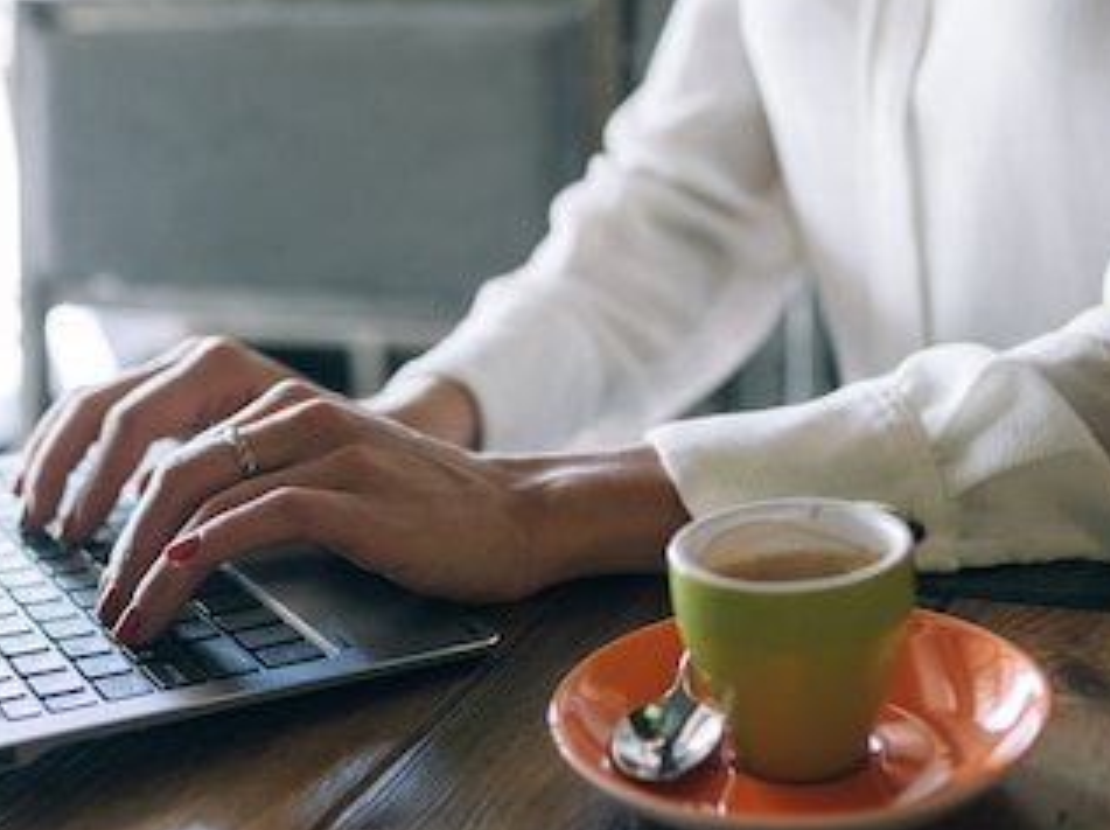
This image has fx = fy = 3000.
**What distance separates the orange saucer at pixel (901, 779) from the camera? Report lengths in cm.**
about 79.3 centimetres

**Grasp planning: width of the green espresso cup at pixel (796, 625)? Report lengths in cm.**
about 5.9 centimetres

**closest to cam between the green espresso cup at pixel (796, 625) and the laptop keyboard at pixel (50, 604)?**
the green espresso cup

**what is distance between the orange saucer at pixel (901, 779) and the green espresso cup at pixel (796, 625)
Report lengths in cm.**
about 5.9 centimetres

